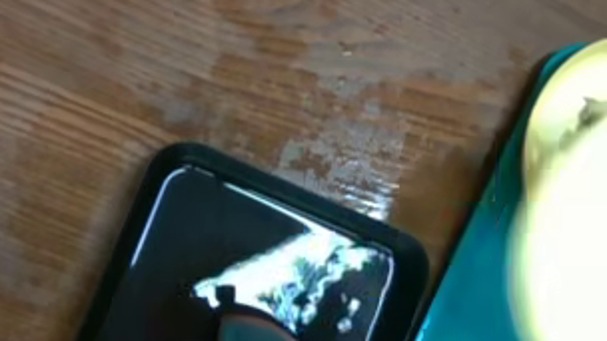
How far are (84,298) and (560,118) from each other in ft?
1.15

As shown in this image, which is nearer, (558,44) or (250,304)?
(250,304)

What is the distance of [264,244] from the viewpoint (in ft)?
1.41

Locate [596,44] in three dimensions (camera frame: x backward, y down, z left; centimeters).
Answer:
(-47.6, -9.4, -21.8)

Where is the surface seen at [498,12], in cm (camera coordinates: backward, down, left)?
(-48.8, -11.7, -14.6)

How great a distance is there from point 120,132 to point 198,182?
0.185 feet

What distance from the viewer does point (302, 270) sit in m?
0.43

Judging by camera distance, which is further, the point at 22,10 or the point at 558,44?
the point at 558,44

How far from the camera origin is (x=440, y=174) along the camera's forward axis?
46.2 centimetres

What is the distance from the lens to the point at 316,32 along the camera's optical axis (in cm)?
45.9

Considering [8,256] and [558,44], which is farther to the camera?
[558,44]

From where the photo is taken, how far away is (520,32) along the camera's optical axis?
0.49 meters

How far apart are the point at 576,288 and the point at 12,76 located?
35.2 cm

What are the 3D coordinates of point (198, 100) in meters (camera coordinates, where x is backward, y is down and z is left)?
(-0.437, -0.044, 0.066)

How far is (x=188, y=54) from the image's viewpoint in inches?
17.33

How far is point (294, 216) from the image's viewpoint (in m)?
0.43

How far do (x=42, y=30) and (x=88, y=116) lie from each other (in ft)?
0.19

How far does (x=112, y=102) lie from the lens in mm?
427

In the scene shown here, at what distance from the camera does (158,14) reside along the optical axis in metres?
0.44

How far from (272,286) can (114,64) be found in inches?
6.75

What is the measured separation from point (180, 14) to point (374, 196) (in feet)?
0.57
